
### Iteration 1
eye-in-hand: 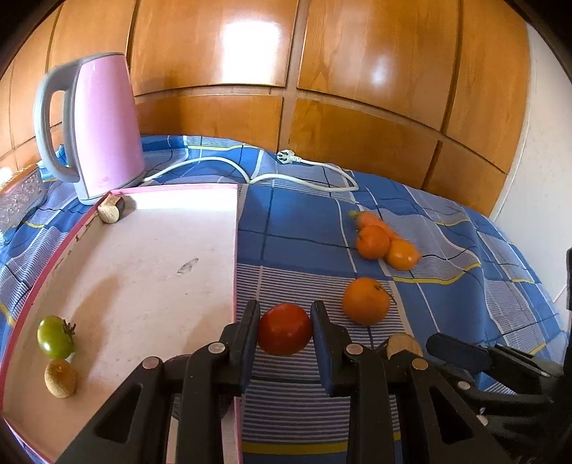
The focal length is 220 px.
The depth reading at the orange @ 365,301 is 15.4 cm.

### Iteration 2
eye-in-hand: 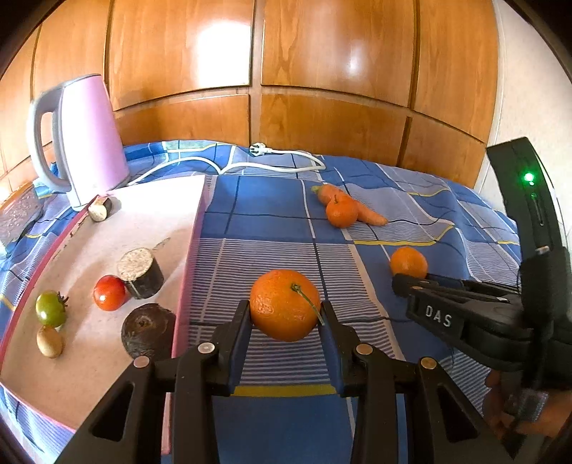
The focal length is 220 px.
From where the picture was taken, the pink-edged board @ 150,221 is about 23.1 cm away.
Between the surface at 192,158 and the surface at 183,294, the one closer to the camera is the surface at 183,294.
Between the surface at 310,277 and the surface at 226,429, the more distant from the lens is the surface at 310,277.

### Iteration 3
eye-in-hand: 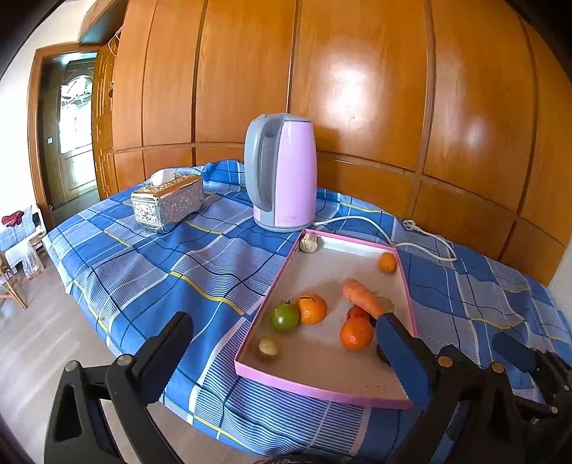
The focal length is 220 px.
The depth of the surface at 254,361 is 20.6 cm.
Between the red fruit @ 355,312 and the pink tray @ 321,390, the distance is 11.6 cm.

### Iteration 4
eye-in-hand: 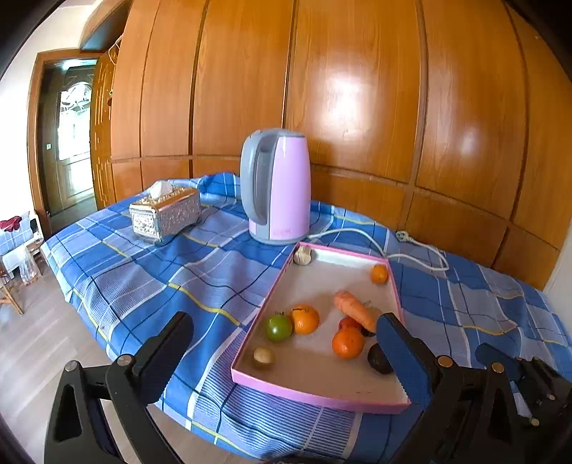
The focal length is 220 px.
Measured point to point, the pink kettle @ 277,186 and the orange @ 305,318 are 26.6 cm apart.
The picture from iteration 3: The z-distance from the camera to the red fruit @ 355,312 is 25.1 cm.
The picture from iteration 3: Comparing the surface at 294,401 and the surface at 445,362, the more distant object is the surface at 294,401.
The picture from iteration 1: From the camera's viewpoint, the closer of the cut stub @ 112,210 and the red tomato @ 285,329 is the red tomato.
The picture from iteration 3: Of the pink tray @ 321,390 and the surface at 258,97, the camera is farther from the surface at 258,97.
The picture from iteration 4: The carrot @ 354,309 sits 26.1 cm from the camera.
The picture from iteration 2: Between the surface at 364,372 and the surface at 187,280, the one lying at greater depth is the surface at 187,280.
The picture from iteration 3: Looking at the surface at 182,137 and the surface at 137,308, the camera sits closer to the surface at 137,308.
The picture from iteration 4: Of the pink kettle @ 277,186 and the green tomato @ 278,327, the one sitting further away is the pink kettle.
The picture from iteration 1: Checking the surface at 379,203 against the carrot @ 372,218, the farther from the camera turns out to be the surface at 379,203.
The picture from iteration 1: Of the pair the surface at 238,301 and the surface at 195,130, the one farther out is the surface at 195,130.
